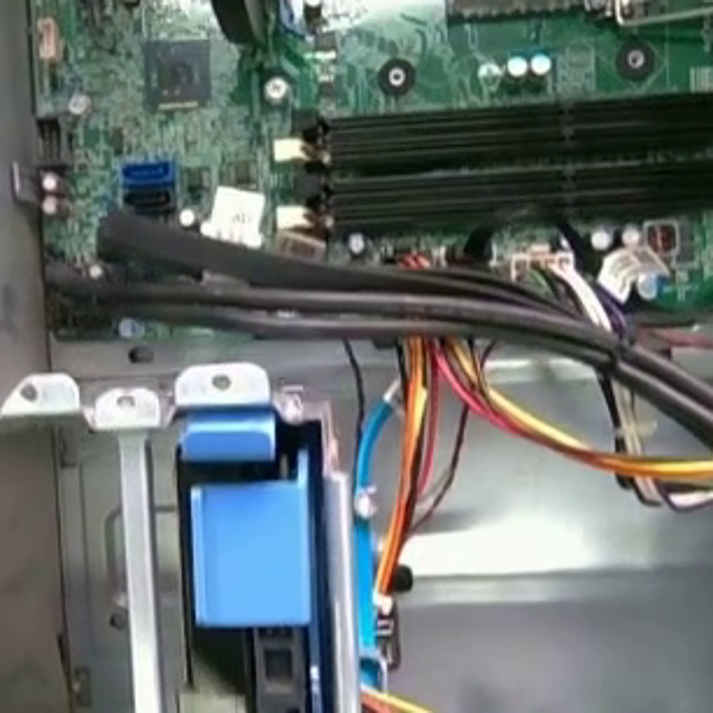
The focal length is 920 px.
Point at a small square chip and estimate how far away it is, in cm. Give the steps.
Location: (178, 66)
Edge pixels: (145, 74), (210, 74)
Size in pixels = 210 − 145 = 65 px
True size ≈ 2.2 cm
Depth = focal length × true size / size in pixels = 920 × 2.2 / 65 = 31.1 cm
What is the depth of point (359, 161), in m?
0.29
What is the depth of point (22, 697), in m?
0.28
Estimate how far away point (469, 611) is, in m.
0.32
